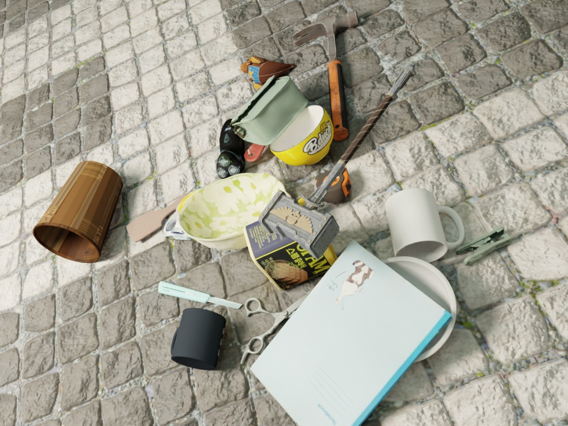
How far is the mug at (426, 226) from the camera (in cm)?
81.1
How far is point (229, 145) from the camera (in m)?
1.02
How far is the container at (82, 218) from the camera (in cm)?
106.9
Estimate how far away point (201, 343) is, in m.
0.83
